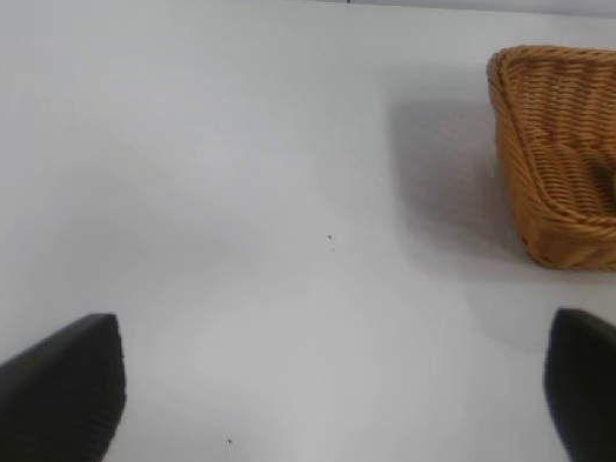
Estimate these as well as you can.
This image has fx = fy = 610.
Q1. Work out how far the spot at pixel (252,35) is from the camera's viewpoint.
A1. 0.629 m

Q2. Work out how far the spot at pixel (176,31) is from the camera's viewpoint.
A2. 0.629 m

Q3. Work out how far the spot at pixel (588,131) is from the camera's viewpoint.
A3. 0.525 m

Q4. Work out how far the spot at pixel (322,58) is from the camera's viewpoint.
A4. 0.611 m

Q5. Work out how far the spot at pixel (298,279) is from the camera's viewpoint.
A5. 0.440 m

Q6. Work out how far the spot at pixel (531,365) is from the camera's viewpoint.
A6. 0.402 m

